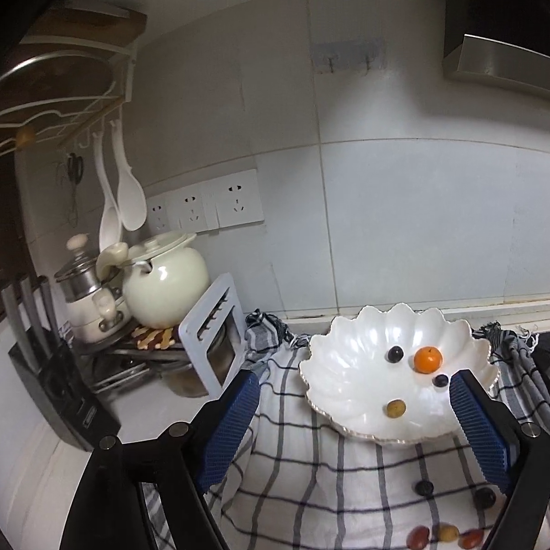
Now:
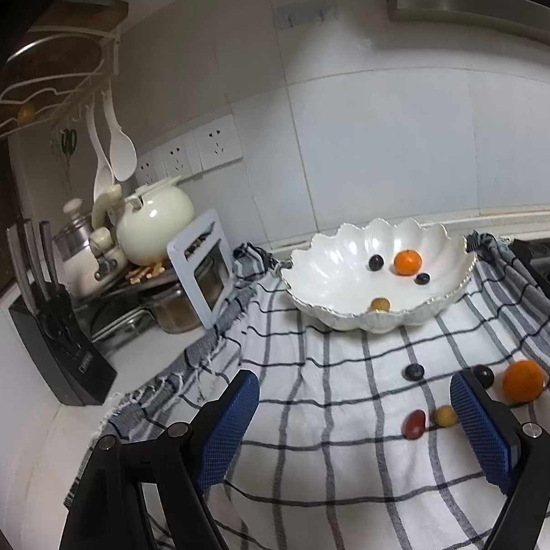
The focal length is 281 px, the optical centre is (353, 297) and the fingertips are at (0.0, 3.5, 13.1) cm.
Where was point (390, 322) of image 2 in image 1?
[404, 435]
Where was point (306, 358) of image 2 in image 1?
[321, 461]
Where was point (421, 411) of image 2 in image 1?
[426, 527]
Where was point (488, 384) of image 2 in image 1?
[489, 504]
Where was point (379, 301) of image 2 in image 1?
[395, 403]
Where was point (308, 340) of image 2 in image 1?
[322, 440]
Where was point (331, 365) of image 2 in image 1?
[345, 471]
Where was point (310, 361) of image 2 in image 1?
[324, 466]
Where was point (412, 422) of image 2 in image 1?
[417, 537]
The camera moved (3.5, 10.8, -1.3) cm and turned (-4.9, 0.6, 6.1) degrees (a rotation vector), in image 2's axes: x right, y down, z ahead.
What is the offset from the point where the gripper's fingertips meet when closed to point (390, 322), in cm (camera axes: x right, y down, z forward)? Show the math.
In image 1: (404, 435)
Lens distortion: too large to triangulate
Estimated depth ≈ 31.4 cm
Right of the camera = (x − centre x) × depth ÷ focal length = (390 − 353) × 31.4 ÷ 281 = 4.1 cm
Down from the camera = (y − centre y) × depth ÷ focal length = (322 − 297) × 31.4 ÷ 281 = 2.8 cm
From the fingertips = (right, down, depth) − fingertips = (4.1, 2.8, 31.4) − (0.0, 3.5, 13.1) = (4.1, -0.7, 18.3) cm
Is that point where the fingertips would close? no
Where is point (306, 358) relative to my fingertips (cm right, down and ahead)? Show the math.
In image 1: (321, 461)
Lens distortion: too large to triangulate
Estimated depth ≈ 33.4 cm
Right of the camera ≈ -5.7 cm
Down from the camera ≈ 7.5 cm
From the fingertips = (right, down, depth) − fingertips = (-5.7, 7.5, 33.4) − (0.0, 3.5, 13.1) = (-5.7, 4.0, 20.3) cm
Is that point where the fingertips would close? no
